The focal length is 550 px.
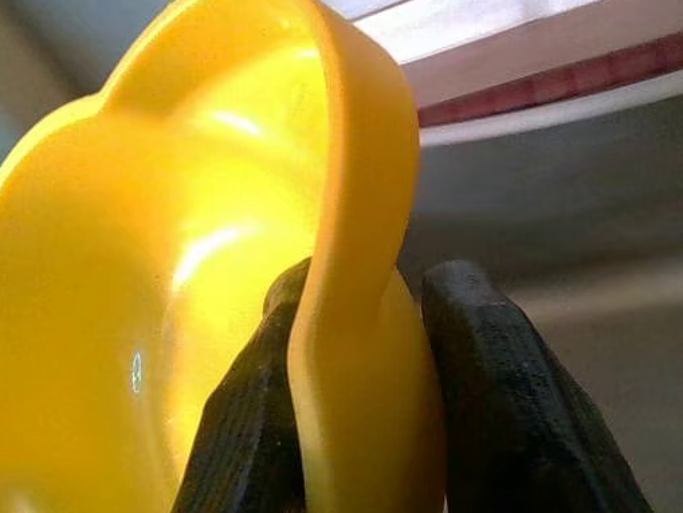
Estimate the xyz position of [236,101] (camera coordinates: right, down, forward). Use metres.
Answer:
(-0.022, -0.032, 0.110)

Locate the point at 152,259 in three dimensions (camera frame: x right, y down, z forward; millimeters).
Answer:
(-55, 1, 156)

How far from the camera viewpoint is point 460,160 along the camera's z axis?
0.28 meters

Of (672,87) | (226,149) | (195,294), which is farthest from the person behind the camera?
(672,87)

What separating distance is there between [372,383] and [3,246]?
0.456ft

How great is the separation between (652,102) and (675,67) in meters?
0.02

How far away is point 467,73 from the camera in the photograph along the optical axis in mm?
305

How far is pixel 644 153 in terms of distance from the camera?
260mm

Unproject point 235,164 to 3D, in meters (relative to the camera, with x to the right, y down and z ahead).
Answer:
(-0.025, -0.022, 0.125)

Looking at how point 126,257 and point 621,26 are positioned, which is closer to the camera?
point 126,257

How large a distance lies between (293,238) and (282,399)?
0.218 ft

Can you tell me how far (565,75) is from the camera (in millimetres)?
269

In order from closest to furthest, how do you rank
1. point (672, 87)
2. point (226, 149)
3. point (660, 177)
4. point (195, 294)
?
point (226, 149)
point (195, 294)
point (672, 87)
point (660, 177)

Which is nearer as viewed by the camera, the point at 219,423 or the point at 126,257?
the point at 219,423

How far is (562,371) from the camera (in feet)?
0.22

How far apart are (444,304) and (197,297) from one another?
94 mm

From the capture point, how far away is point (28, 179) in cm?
14.2

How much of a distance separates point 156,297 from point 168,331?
0.01m

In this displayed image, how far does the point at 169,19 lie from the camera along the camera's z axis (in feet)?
0.31

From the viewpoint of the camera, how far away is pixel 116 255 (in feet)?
0.52

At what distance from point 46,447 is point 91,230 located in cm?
7.1

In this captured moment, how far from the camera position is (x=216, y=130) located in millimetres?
121

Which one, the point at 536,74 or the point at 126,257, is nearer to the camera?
the point at 126,257
